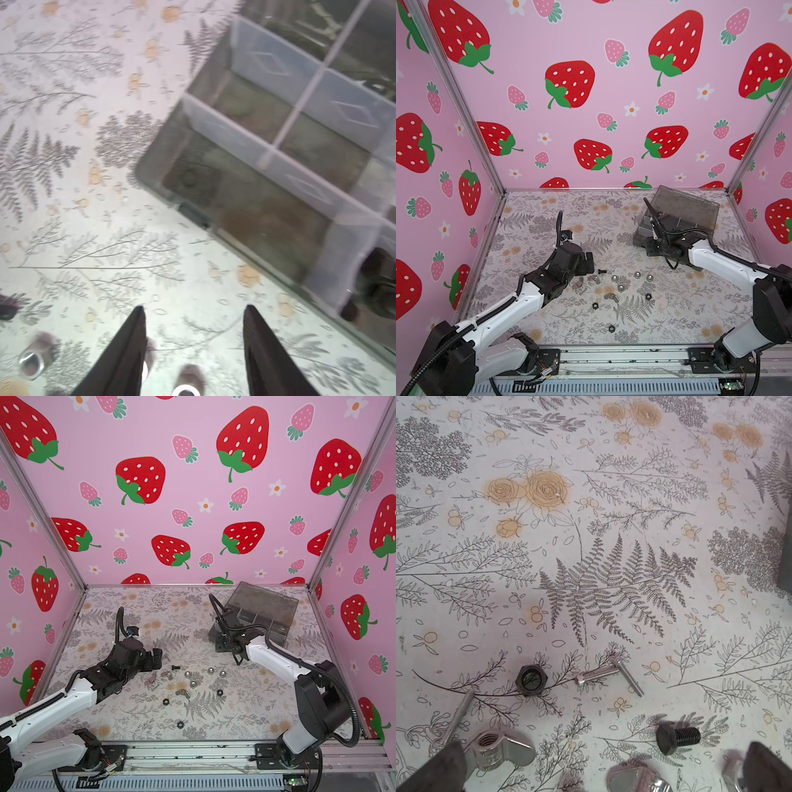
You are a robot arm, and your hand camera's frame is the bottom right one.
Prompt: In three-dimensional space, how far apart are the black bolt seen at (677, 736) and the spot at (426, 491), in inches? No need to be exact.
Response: 11 in

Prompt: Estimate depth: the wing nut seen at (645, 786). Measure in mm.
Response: 194 mm

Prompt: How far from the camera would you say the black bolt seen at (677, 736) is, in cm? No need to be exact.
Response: 21 cm

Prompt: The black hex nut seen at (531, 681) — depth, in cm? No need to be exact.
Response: 22 cm

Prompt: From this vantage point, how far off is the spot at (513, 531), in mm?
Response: 262 mm

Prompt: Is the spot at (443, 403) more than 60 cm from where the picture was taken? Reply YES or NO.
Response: NO

